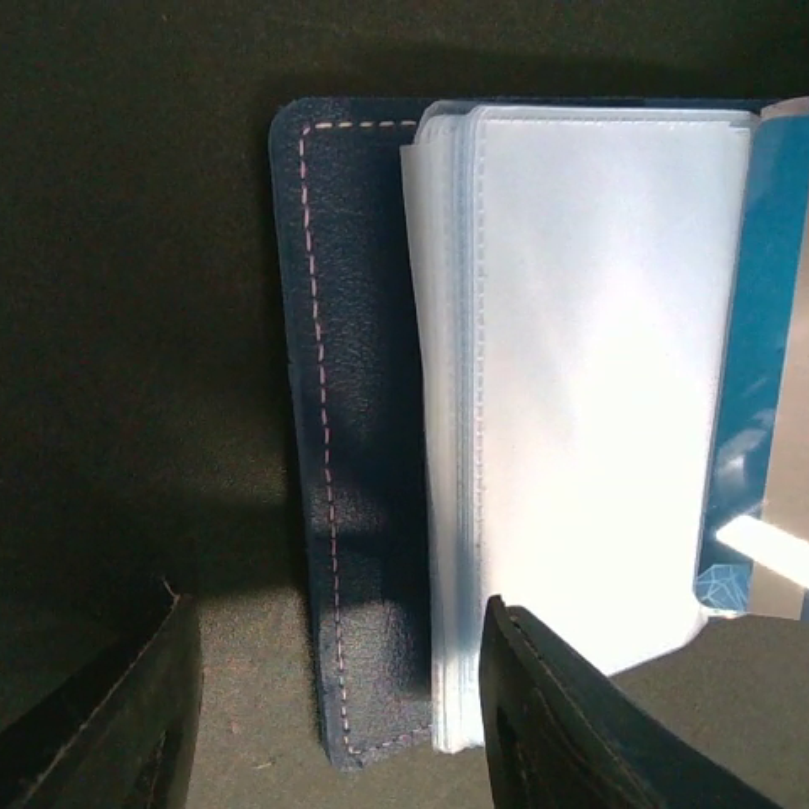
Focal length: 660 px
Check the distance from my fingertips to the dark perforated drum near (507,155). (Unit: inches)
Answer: dark perforated drum not visible
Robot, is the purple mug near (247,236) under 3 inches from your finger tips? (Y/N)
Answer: can't see any purple mug
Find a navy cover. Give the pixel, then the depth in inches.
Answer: (361,422), 3.8 inches
